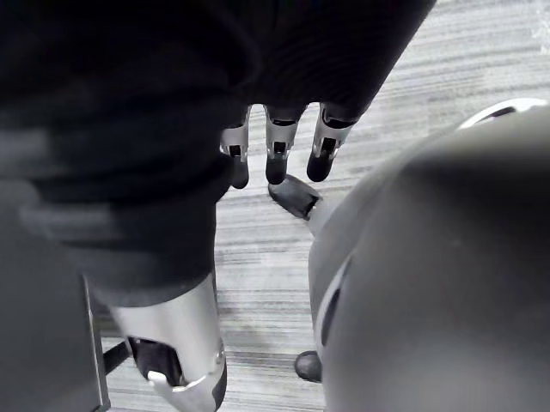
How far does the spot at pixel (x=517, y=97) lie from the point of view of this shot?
45 cm

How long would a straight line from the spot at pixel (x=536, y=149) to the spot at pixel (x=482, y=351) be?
7 cm

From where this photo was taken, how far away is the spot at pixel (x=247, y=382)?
61 cm

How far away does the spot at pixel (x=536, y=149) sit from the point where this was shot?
9 cm

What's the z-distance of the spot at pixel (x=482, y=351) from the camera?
7 cm

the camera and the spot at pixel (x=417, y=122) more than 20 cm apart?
yep

